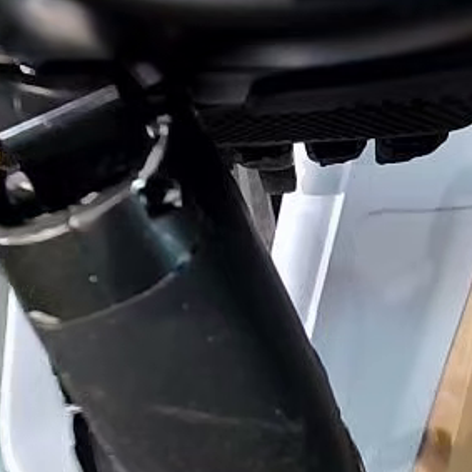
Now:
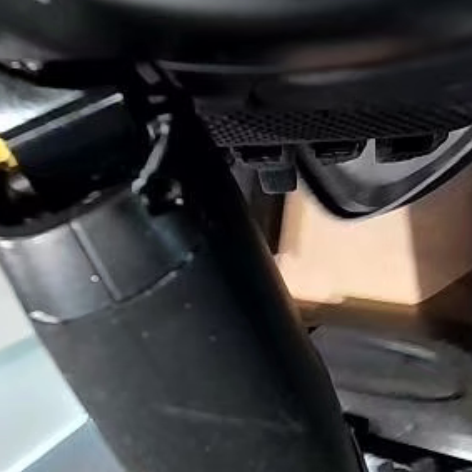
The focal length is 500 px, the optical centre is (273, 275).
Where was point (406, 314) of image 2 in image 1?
hidden
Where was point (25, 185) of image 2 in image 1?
on the gripper
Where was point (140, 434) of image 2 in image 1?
on the gripper
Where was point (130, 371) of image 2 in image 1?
on the gripper
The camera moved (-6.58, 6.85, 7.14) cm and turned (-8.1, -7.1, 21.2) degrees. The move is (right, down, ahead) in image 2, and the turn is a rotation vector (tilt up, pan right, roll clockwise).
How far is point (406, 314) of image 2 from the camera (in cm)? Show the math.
In image 1: hidden, so can't triangulate
Estimated depth: about 37.0 cm
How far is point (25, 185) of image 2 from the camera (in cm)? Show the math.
In image 1: it moves with the camera, so can't triangulate
Estimated depth: about 6.5 cm
